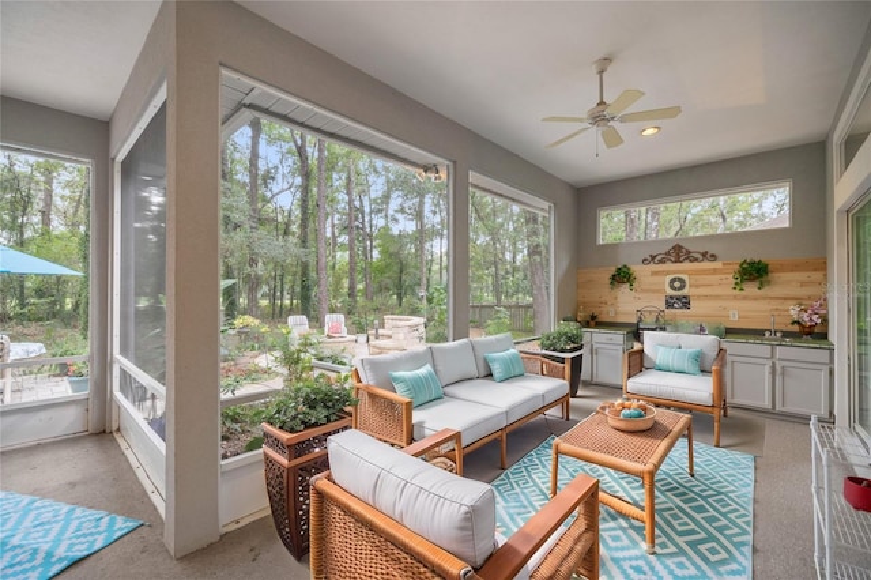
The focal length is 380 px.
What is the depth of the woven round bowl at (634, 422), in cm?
260.0
